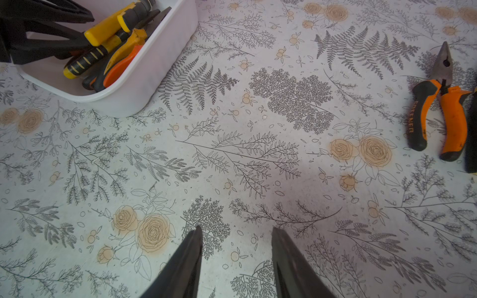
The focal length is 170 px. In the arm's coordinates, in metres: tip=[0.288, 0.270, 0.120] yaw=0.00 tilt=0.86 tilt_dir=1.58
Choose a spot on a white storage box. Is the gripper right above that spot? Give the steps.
White storage box: at (125, 97)
Where the gripper would land: (237, 231)
Offset right in the picture: about -0.136 m
Offset up in the picture: about 0.138 m
Picture right, in the arm's axes = (cos(yaw), sin(yaw)) = (cos(0.00), sin(0.00)) = (1.000, 0.000)
Picture up, in the arm's axes = (-sin(yaw), cos(yaw)) = (0.000, 1.000)
Move = offset right * picture right + offset up * picture up = -0.136 * (1.000, 0.000) + 0.138 * (0.000, 1.000) = (-0.136, 0.138) m
Goal = tip + move = (0.288, 0.270) + (-0.136, 0.138) = (0.152, 0.408) m
Length of the move = sqrt((-0.136)^2 + 0.138^2) = 0.194 m
Lined up (within 0.02 m)? 0.194 >= 0.02, so no
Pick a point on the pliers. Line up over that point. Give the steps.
Pliers: at (426, 90)
Where the gripper would land: (237, 231)
Offset right in the picture: about 0.244 m
Offset up in the picture: about 0.155 m
Picture right, in the arm's axes = (cos(yaw), sin(yaw)) = (cos(0.00), sin(0.00)) = (1.000, 0.000)
Picture up, in the arm's axes = (-sin(yaw), cos(yaw)) = (0.000, 1.000)
Move = offset right * picture right + offset up * picture up = 0.244 * (1.000, 0.000) + 0.155 * (0.000, 1.000) = (0.244, 0.155) m
Goal = tip + move = (0.288, 0.270) + (0.244, 0.155) = (0.532, 0.425) m
Length of the move = sqrt(0.244^2 + 0.155^2) = 0.289 m
Lined up before the move (within 0.02 m)? 0.289 >= 0.02, so no
